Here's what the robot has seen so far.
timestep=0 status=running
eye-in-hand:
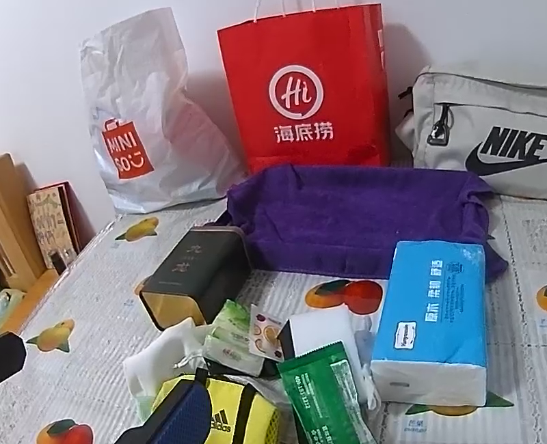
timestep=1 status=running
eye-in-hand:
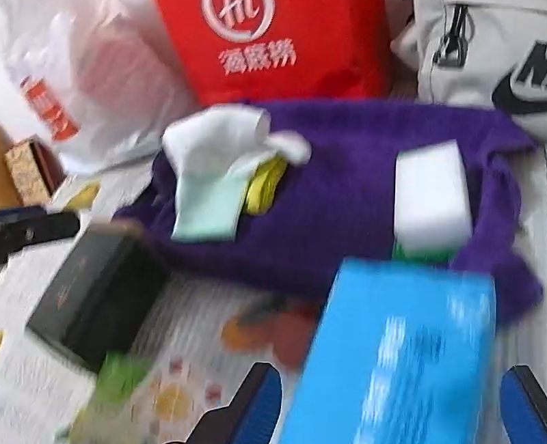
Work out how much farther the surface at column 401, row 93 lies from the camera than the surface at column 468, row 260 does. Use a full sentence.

Taking the surface at column 468, row 260 as the reference, the surface at column 401, row 93 is farther away by 23.7 centimeters.

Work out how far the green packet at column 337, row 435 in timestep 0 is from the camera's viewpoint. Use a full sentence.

The camera's distance to the green packet at column 337, row 435 in timestep 0 comes out to 27.6 centimeters.

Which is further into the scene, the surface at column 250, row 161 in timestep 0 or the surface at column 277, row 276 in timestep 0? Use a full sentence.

Comparing the surface at column 277, row 276 in timestep 0 and the surface at column 250, row 161 in timestep 0, the more distant object is the surface at column 250, row 161 in timestep 0.

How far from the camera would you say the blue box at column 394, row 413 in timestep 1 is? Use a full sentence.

The distance between the lens and the blue box at column 394, row 413 in timestep 1 is 16.3 centimeters.

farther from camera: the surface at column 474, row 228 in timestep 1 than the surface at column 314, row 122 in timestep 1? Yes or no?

No.

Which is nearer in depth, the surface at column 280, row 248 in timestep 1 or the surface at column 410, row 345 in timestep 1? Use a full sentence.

The surface at column 280, row 248 in timestep 1 and the surface at column 410, row 345 in timestep 1 differ in depth, and the closer of them is the surface at column 410, row 345 in timestep 1.

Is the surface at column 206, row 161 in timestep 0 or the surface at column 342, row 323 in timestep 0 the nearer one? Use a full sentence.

Out of the surface at column 206, row 161 in timestep 0 and the surface at column 342, row 323 in timestep 0, closest to the camera is the surface at column 342, row 323 in timestep 0.

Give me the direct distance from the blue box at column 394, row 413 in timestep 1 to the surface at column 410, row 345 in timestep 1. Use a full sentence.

As the crow flies, the blue box at column 394, row 413 in timestep 1 to the surface at column 410, row 345 in timestep 1 is 3.5 centimeters.

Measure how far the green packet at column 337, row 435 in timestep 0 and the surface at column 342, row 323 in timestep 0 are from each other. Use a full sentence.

A straight line from the green packet at column 337, row 435 in timestep 0 to the surface at column 342, row 323 in timestep 0 would be 9.1 centimeters long.

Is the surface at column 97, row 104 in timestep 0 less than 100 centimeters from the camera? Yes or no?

Yes.

